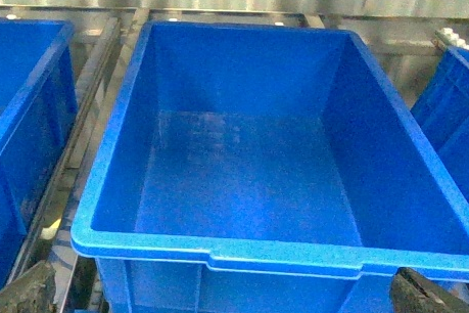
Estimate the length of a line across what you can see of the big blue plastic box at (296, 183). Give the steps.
Real span ≈ 35.2 cm
Edge pixels: (91, 173), (459, 192)
Apparent span = √((459 − 91)² + (192 − 173)²) = 368 px
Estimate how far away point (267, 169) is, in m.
0.674
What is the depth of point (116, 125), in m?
0.480
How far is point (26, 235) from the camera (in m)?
0.528
